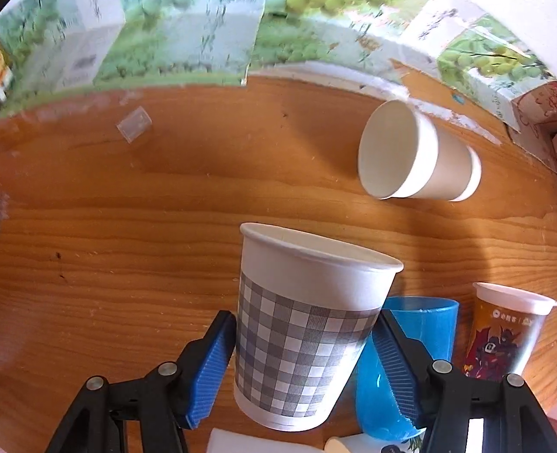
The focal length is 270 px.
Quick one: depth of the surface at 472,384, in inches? 2.1in
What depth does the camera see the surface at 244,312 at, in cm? 9.7cm
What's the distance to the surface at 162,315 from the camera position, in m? 0.168m
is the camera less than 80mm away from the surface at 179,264 nope
